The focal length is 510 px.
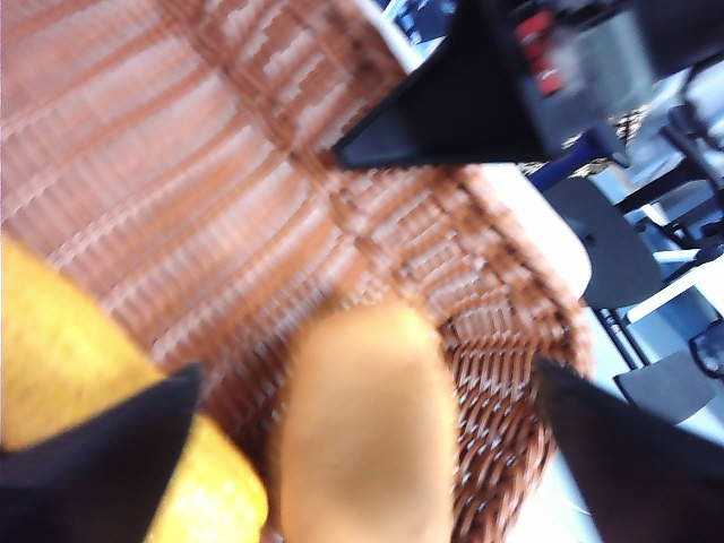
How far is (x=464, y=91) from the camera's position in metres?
0.157

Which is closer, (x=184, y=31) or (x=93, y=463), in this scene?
(x=93, y=463)

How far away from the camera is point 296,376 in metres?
0.183

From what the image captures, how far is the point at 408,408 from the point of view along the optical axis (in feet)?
0.553

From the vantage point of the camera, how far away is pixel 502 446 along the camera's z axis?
202mm

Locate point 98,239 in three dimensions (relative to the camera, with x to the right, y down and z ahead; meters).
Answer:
(-0.104, -0.013, 0.198)

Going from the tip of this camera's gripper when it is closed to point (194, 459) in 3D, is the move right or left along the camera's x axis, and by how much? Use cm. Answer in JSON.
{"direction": "left", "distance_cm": 3.2}

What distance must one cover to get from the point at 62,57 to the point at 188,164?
0.063m

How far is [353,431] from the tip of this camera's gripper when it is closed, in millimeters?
39

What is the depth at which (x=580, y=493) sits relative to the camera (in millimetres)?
87

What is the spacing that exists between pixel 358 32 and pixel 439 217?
0.081m

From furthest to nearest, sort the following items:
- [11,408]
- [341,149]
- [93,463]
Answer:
1. [341,149]
2. [11,408]
3. [93,463]

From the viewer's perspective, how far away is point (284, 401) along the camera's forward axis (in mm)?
190

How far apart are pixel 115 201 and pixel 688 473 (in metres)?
0.208

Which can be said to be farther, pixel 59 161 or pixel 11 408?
pixel 59 161

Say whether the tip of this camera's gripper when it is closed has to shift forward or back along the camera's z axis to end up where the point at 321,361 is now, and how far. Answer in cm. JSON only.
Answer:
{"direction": "forward", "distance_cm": 4.7}

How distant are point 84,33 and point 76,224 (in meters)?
0.086

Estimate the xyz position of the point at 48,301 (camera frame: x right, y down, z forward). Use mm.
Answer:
(-92, 8, 148)

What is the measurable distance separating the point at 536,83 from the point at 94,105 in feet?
0.577

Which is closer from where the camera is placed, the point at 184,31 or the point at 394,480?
the point at 394,480

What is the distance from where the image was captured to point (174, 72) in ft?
0.769

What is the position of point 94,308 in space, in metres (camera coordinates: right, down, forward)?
(-0.086, 0.011, 0.161)

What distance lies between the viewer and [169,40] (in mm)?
235

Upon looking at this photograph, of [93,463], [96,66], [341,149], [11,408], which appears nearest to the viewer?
[93,463]

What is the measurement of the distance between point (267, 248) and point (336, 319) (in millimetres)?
60

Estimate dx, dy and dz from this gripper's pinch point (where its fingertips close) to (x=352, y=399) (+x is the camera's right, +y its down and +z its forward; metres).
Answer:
(-0.006, 0.015, 0.036)

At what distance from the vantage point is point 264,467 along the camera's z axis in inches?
7.64
